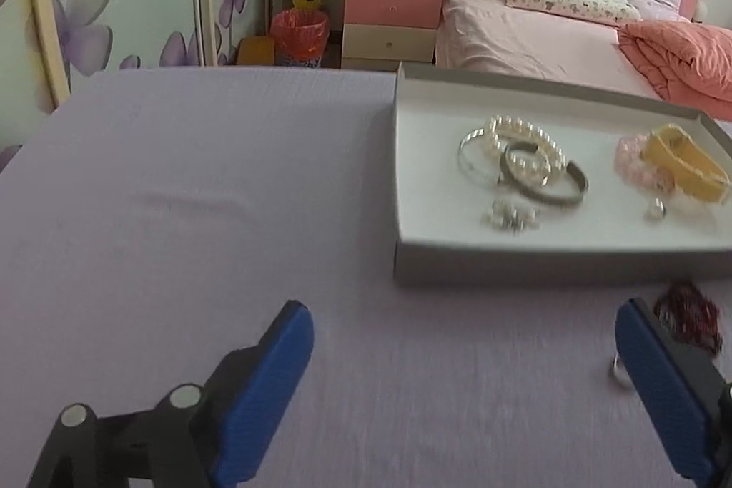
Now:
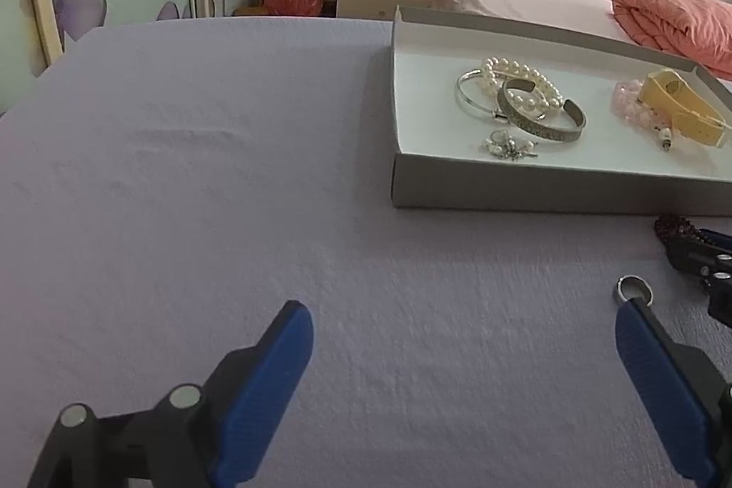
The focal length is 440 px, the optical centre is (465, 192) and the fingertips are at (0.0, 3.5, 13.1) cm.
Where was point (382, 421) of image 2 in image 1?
out of view
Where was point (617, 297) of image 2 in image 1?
[613, 375]
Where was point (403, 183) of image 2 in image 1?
[405, 267]
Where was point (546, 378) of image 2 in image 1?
[540, 455]
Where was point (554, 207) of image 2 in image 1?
[554, 282]
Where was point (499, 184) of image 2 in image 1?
[500, 264]
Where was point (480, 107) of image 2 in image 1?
[482, 173]
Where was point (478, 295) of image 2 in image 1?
[476, 376]
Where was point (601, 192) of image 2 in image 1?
[602, 266]
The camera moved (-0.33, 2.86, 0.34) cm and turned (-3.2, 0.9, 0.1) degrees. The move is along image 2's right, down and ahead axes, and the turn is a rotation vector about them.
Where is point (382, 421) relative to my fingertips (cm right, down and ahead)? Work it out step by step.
Same point in image 1: out of view, so can't triangulate
Depth by eye: about 14.5 cm
Right of the camera: about -3.1 cm
Down from the camera: about 8.5 cm
Offset = (right, down, depth) - fingertips = (-3.1, 8.5, 14.5) - (0.0, 3.5, 13.1) = (-3.1, 5.0, 1.4) cm
Is that point where the fingertips would close? no
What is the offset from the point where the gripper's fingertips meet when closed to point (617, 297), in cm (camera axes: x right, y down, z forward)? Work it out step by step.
Same point in image 1: (613, 375)
Lens distortion: too large to triangulate
Depth by eye: about 20.5 cm
Right of the camera: about 7.5 cm
Down from the camera: about 5.2 cm
Offset = (right, down, depth) - fingertips = (7.5, 5.2, 20.5) - (0.0, 3.5, 13.1) = (7.5, 1.7, 7.4) cm
Is that point where the fingertips would close? no
